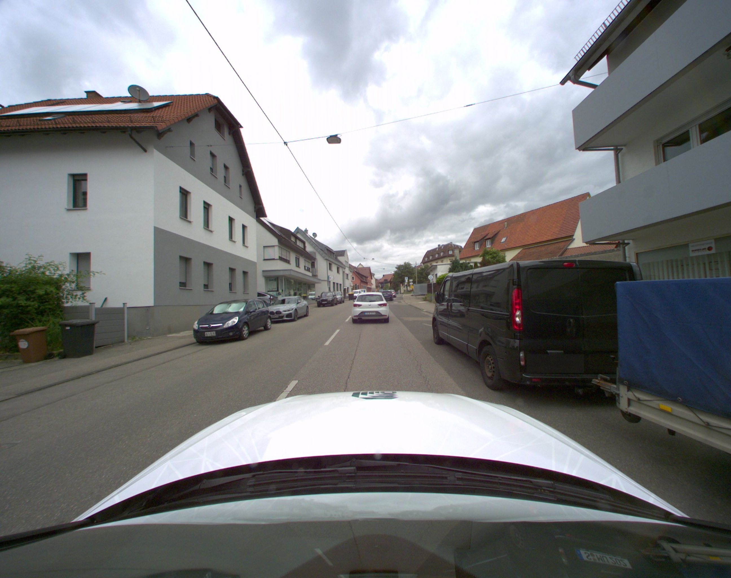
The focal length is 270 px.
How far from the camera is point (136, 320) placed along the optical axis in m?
11.0

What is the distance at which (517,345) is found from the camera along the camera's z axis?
11.3 ft

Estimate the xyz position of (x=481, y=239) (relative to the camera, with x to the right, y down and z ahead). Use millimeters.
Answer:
(19483, -8228, 47961)

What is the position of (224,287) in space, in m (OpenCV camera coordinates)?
(-8.71, 0.01, 16.29)

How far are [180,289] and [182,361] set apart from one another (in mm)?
7082

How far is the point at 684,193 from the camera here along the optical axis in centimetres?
523

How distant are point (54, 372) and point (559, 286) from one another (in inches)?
411

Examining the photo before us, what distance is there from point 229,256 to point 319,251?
2956 cm

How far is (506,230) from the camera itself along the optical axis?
45660mm

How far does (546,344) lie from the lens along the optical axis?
354 centimetres

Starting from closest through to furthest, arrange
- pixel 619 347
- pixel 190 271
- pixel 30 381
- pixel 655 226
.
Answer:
1. pixel 619 347
2. pixel 30 381
3. pixel 655 226
4. pixel 190 271

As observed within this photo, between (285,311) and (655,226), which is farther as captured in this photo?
(285,311)

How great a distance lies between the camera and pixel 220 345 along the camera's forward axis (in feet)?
29.5

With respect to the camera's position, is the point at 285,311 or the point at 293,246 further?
the point at 293,246

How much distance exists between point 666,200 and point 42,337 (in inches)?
611

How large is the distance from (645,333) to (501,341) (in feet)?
5.14

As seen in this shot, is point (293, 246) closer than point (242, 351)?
No

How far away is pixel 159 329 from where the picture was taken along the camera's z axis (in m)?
11.2

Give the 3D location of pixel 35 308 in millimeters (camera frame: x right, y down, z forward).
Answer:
(-9933, 620, 8104)

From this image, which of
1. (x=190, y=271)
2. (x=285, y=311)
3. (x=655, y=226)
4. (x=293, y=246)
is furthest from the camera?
(x=293, y=246)

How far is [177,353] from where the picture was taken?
26.4 feet

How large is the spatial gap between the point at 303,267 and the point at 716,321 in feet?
120

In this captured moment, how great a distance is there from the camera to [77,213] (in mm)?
11164
